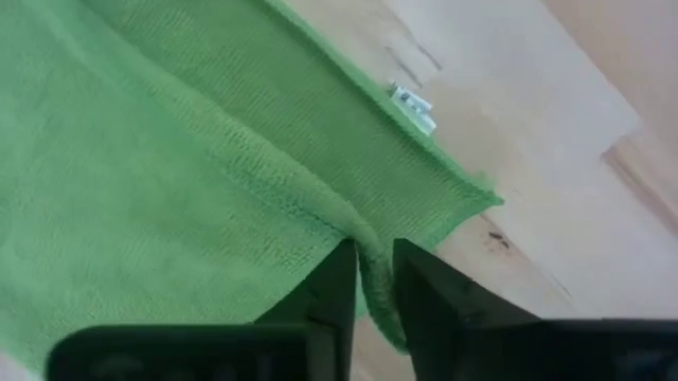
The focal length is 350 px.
hand lateral shift for the green cloth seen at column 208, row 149: 6.5 cm to the left
Own-frame vertical fingertip shift toward the green cloth: up
the green cloth approach-axis distance ahead of gripper: 4.2 cm
